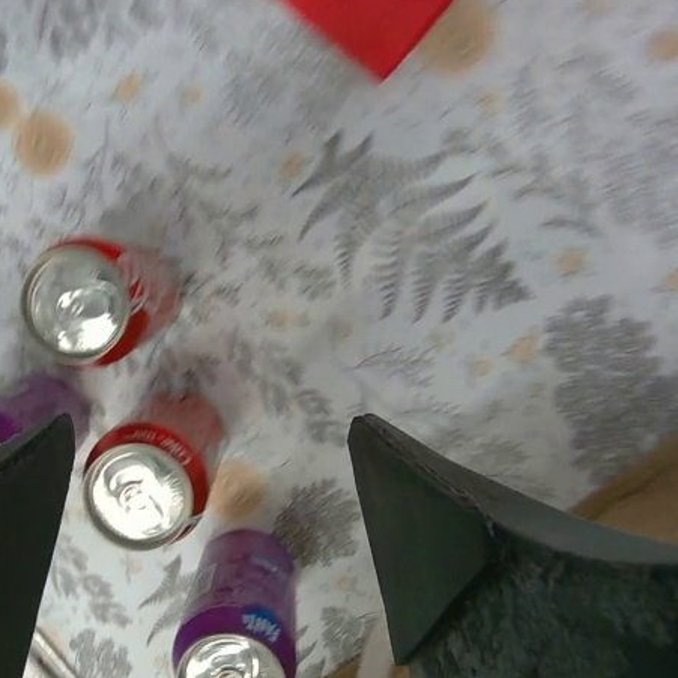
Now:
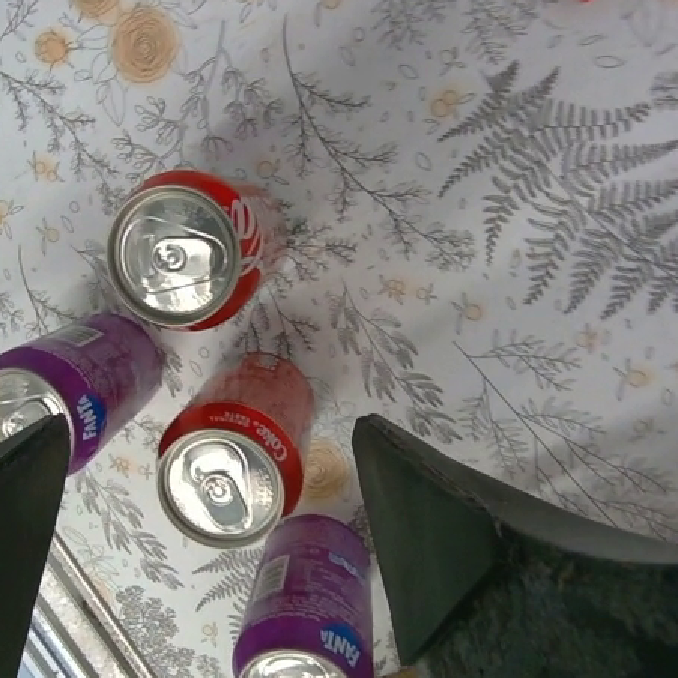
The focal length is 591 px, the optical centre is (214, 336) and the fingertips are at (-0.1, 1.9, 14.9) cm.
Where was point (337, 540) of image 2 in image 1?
[260, 547]
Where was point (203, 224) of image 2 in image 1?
[97, 275]
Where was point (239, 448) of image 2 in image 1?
[149, 458]
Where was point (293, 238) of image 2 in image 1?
[187, 288]
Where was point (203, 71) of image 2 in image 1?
[95, 159]
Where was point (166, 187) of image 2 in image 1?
[62, 249]
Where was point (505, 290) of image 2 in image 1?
[365, 310]
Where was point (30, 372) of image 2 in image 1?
out of view
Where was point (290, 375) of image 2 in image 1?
[199, 404]
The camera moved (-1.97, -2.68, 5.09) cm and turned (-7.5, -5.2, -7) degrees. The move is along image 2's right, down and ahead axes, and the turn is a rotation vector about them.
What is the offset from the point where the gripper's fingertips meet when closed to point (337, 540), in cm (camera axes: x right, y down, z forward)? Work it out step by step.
Same point in image 1: (260, 547)
Lens distortion: small
Corrected for the turn = (260, 547) rotated by (7.5, 5.2, 7) degrees = (291, 472)
Shift in y = 472 − 540 = -68 px
Pixels from centre = 472 − 336 = 136 px
Depth = (focal length × move down − pixels from centre × move ahead) ÷ shift = (591 × (-2.68) − 136 × 5.09) ÷ (-68) = (-1583.88 − 692.24) ÷ (-68) = -2276.12 ÷ (-68) = 33.5 cm
Right of the camera = (x − centre x) × depth ÷ focal length = (337 − 214) × 33.5 ÷ 591 = 7.0 cm
Down from the camera = (y − centre y) × depth ÷ focal length = (540 − 336) × 33.5 ÷ 591 = 11.6 cm
Offset = (right, down, depth) − fingertips = (7.0, 11.6, 33.5) − (-0.1, 1.9, 14.9) = (7.1, 9.7, 18.6) cm
Between the fingers? no
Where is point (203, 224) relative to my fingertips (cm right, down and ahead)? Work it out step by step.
Same point in image 1: (97, 275)
Lens distortion: small
Corrected for the turn = (97, 275) rotated by (7.5, 5.2, 7) degrees = (163, 186)
Shift in x = 163 − 203 = -40 px
Pixels from centre = 163 − 214 = -51 px
Depth = (focal length × move right − pixels from centre × move ahead) ÷ shift = (591 × (-1.97) − (-51) × 5.09) ÷ (-40) = (-1164.27 − (-259.59)) ÷ (-40) = -904.68 ÷ (-40) = 22.6 cm
Right of the camera = (x − centre x) × depth ÷ focal length = (203 − 214) × 22.6 ÷ 591 = -0.4 cm
Down from the camera = (y − centre y) × depth ÷ focal length = (224 − 336) × 22.6 ÷ 591 = -4.3 cm
Offset = (right, down, depth) − fingertips = (-0.4, -4.3, 22.6) − (-0.1, 1.9, 14.9) = (-0.3, -6.2, 7.7) cm
Between the fingers? no
